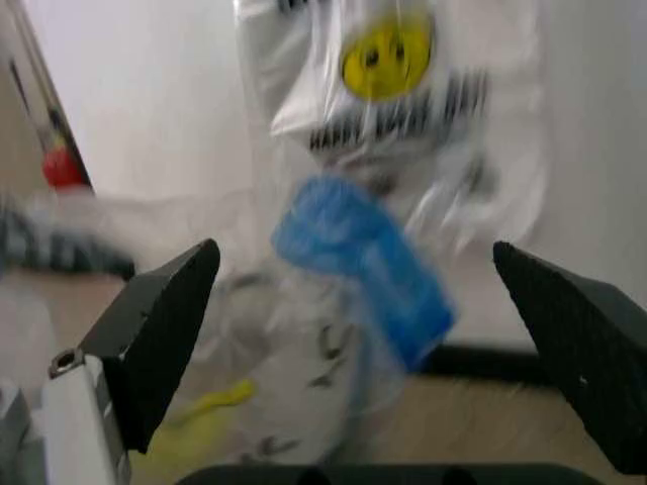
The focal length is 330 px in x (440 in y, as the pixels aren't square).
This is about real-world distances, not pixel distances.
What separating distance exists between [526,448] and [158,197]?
73.2cm

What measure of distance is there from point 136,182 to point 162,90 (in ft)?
0.662

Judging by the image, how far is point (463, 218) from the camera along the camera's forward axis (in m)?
0.387

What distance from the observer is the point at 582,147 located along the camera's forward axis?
0.347m

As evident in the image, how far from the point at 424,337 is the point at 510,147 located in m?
0.207

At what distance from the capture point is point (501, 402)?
45.7 centimetres

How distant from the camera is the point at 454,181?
382 mm

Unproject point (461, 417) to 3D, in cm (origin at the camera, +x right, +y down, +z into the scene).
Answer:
(19.7, 18.3, 46.2)

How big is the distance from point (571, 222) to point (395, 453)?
310 millimetres

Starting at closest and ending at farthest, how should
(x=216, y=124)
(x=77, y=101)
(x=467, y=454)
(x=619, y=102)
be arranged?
(x=619, y=102)
(x=467, y=454)
(x=216, y=124)
(x=77, y=101)

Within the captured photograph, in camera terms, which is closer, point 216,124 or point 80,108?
point 216,124

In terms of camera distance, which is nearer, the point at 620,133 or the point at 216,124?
the point at 620,133

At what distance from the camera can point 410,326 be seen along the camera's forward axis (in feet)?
0.670

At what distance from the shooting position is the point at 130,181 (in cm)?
73.8

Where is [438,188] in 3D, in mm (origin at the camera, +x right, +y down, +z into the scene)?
(139, -51, 392)

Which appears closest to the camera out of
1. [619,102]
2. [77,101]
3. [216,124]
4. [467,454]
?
[619,102]

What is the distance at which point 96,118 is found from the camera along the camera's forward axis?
2.380 ft

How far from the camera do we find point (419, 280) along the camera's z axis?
0.675ft

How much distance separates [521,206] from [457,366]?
0.239m

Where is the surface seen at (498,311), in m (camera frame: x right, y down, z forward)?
(0.239, 0.067, 0.443)

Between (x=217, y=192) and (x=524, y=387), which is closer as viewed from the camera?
(x=524, y=387)

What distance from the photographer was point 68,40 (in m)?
0.686

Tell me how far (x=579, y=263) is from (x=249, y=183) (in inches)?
18.99
